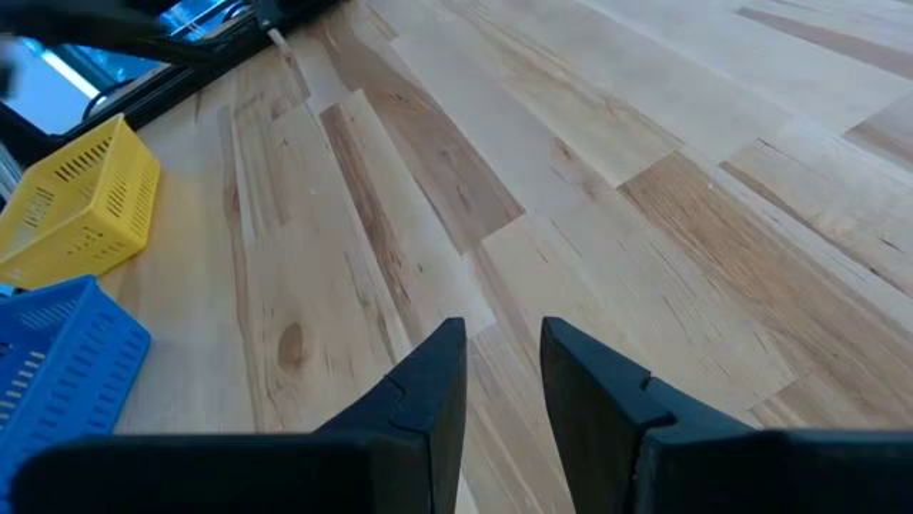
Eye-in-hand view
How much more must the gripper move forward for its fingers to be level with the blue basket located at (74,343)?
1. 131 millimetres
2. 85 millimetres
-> 1. 131 millimetres
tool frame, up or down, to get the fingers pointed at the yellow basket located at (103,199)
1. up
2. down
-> 2. down
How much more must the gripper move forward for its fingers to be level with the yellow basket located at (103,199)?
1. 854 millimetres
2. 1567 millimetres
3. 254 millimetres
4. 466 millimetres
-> 3. 254 millimetres
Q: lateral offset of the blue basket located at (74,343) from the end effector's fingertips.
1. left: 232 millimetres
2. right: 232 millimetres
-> 1. left: 232 millimetres
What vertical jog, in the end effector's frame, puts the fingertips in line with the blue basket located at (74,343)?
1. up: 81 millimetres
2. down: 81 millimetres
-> 2. down: 81 millimetres
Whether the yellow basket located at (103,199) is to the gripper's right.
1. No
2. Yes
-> 1. No
